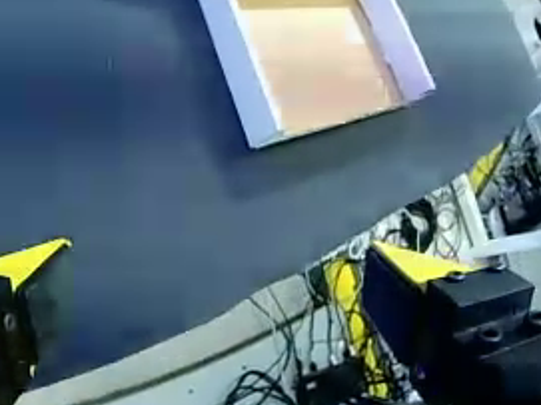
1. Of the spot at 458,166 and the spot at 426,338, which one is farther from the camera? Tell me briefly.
The spot at 458,166, by depth.
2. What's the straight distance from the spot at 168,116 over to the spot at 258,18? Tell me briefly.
Straight line: 4.9 in.
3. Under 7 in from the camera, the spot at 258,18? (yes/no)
no
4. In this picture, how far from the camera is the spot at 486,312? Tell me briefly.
Around 3.0 in.
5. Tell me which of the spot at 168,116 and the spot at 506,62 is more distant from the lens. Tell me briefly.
My answer is the spot at 506,62.
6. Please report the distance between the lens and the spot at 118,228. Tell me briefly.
I'd say 10.0 in.
